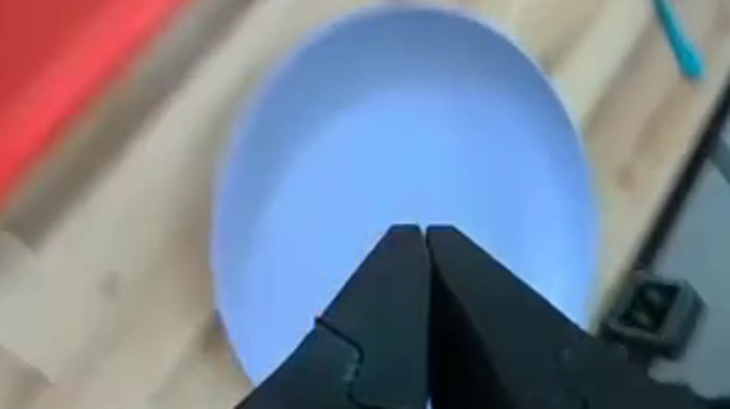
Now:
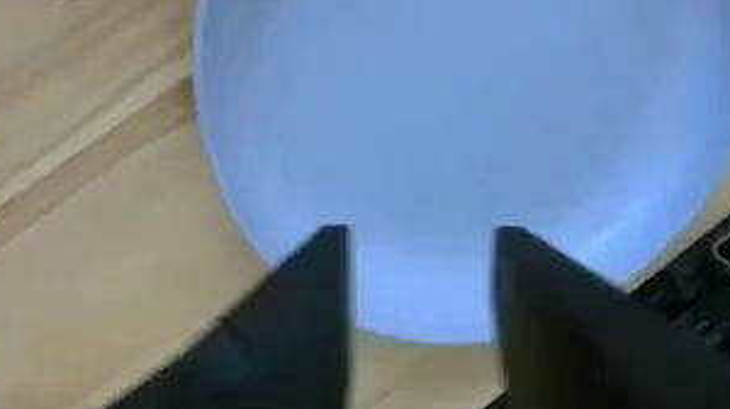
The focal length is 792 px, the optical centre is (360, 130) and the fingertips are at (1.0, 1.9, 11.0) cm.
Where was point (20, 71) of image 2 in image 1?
[89, 358]
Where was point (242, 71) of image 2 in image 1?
[246, 295]
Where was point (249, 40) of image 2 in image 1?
[245, 271]
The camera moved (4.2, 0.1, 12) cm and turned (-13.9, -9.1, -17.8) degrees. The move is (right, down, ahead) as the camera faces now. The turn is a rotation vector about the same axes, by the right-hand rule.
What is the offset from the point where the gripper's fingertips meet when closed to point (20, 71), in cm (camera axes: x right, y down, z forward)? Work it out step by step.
In image 1: (89, 358)
Lens distortion: small
Corrected for the turn = (89, 358) rotated by (13.9, 9.1, 17.8) degrees = (204, 90)
Disparity in x = 204 − 20 = 184 px
Pixels from centre = 204 − 360 = -156 px
Depth = (focal length × move right − pixels from centre × move ahead) ÷ disparity = (792 × 4.2 − (-156) × 12) ÷ 184 = (3326.4 − (-1872)) ÷ 184 = 5198.4 ÷ 184 = 28.3 cm
Right of the camera = (x − centre x) × depth ÷ focal length = (20 − 360) × 28.3 ÷ 792 = -12.1 cm
Down from the camera = (y − centre y) × depth ÷ focal length = (71 − 130) × 28.3 ÷ 792 = -2.1 cm
Offset = (right, down, depth) − fingertips = (-12.1, -2.1, 28.3) − (1.0, 1.9, 11.0) = (-13.1, -4.0, 17.3) cm
Is that point where the fingertips would close? no
